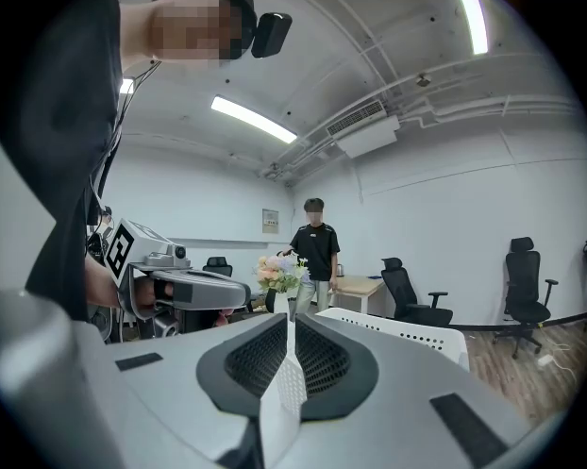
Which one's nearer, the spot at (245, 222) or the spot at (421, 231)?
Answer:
The spot at (421, 231)
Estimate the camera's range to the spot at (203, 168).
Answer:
2.31 m
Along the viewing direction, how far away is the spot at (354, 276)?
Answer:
2.31 m
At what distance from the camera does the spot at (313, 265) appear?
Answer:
1.59 m
